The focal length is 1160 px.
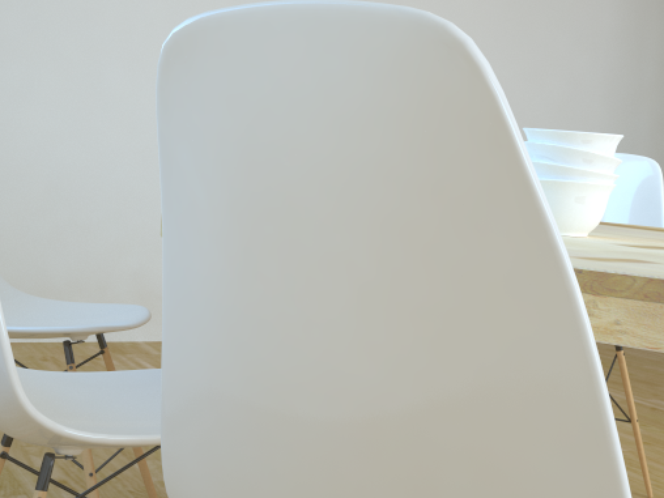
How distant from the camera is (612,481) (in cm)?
67

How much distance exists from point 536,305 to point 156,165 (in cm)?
445

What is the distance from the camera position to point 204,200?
0.79 metres

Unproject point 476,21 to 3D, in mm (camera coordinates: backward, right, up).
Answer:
(-5602, 704, 1107)

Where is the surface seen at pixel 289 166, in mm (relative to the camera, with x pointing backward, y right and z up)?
(-723, -26, 51)

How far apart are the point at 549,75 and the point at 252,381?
5234 mm

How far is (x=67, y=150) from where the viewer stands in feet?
15.9

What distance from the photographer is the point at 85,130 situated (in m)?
4.87

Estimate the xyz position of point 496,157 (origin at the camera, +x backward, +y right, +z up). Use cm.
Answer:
(-64, 9, 5)

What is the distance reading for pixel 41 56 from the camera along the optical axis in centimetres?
477

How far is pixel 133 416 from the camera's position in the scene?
5.23 feet

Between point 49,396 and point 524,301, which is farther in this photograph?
point 49,396

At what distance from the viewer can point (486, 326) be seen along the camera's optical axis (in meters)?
0.67

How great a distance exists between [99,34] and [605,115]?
2.64 metres

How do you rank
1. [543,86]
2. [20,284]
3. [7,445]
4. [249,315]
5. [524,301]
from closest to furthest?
[524,301] → [249,315] → [7,445] → [20,284] → [543,86]

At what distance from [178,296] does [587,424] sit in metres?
0.33

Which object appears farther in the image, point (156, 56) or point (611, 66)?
point (611, 66)

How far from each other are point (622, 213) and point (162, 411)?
2.32 metres

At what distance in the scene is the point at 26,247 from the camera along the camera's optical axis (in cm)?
481

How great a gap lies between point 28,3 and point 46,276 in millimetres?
1094

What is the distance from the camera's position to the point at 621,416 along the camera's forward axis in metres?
4.04

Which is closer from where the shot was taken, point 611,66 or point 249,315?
point 249,315

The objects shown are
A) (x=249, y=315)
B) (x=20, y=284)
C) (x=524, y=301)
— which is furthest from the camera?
(x=20, y=284)
